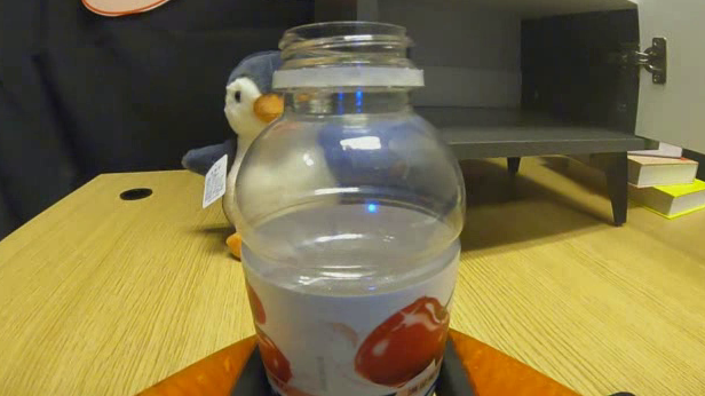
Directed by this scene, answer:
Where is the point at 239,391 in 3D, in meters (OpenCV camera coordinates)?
(-0.035, 0.071, 0.098)

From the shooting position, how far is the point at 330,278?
87 millimetres

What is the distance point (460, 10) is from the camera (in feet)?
1.637

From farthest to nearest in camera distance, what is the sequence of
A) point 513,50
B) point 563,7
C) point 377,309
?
point 513,50
point 563,7
point 377,309

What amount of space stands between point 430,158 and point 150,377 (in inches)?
9.60

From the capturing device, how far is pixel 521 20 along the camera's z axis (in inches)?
20.41

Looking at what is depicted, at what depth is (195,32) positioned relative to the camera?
59.1 centimetres

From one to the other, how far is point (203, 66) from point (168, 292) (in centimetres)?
51.6

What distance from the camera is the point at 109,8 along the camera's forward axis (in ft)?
1.755

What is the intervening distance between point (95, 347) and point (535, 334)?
1.108 feet

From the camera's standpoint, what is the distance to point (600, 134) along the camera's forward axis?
0.333 m

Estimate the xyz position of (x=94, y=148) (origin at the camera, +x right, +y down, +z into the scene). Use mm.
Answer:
(-560, -112, 645)

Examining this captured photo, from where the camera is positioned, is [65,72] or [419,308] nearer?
[419,308]

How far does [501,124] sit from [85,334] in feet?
1.585

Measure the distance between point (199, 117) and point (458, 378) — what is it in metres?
0.691

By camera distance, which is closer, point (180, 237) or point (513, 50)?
point (180, 237)

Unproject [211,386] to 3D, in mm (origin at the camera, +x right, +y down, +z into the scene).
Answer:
(-45, 71, 99)

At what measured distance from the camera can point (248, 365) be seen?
0.115 m

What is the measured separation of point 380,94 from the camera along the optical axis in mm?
89

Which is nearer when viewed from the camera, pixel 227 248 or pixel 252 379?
pixel 252 379

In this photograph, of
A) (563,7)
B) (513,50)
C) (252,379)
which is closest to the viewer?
(252,379)

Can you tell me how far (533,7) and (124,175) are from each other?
818 millimetres

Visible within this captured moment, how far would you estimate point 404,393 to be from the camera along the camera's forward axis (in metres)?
0.101
